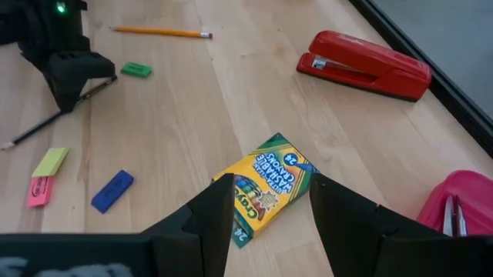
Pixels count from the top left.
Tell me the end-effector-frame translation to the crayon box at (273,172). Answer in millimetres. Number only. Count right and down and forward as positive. (16, 77, 151)
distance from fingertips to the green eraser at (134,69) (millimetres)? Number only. 364
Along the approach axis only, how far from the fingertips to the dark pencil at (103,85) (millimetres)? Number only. 290
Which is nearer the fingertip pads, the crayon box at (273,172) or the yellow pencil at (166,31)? crayon box
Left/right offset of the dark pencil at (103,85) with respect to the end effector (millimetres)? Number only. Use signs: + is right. -234
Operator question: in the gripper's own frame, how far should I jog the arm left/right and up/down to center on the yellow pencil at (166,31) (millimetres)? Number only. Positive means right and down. (-157, -79)
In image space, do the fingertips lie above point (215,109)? no
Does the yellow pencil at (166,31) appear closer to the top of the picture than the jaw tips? yes
